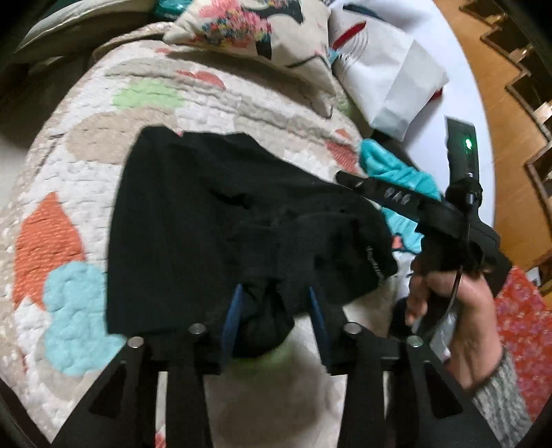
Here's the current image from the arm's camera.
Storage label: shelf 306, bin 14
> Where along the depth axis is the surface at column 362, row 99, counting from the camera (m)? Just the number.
0.485
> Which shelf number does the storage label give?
Shelf 306
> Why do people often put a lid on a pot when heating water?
The lid traps heat so the water boils sooner.
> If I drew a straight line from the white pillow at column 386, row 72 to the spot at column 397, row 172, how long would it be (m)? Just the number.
0.303
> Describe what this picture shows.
A dark piece of clothing lies on a colorful patterned quilt in front of a gripper, with pillows behind it and a person's hand holding a black device on the right.
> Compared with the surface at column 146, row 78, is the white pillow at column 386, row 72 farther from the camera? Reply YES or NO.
YES
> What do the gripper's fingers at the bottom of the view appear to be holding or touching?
Black cloth
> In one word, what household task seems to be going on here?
Folding
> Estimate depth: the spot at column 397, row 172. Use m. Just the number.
0.410
